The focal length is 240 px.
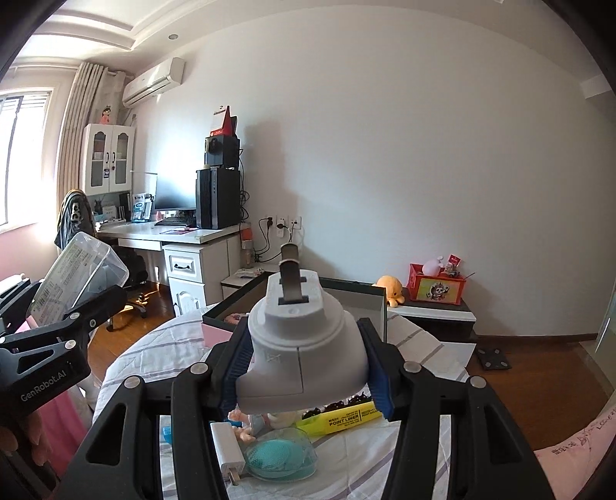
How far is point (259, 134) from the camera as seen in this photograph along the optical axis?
56.37 inches

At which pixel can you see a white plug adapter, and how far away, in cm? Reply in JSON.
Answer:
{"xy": [304, 350], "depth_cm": 7.9}

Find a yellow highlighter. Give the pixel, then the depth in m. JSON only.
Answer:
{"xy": [339, 417], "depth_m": 0.218}

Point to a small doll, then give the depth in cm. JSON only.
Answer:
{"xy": [255, 424], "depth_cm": 19.8}

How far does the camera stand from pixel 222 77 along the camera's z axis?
137.9 cm

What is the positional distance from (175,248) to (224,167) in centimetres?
55.9

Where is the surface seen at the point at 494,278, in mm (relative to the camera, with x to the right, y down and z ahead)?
(1305, 100, 1238)

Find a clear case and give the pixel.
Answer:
[281,458]

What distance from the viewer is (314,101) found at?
4.209 feet

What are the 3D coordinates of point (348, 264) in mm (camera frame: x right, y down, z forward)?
(286, 2, 1497)

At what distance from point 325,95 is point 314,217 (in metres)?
0.840

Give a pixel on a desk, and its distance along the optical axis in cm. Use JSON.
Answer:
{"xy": [181, 239], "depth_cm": 115.5}

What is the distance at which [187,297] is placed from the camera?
1251 millimetres

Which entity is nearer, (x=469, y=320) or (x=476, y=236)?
(x=469, y=320)

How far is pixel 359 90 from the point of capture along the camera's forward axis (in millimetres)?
1189

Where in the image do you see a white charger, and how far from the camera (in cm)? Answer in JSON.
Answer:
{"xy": [227, 450], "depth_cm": 15.4}

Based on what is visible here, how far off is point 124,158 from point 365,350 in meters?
2.685

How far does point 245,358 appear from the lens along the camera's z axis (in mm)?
91

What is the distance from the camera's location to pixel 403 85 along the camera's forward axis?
110.0cm

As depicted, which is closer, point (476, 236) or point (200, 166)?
point (476, 236)

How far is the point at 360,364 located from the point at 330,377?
0.51 inches

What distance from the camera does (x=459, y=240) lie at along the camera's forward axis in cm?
126.4

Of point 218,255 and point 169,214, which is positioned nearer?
point 218,255
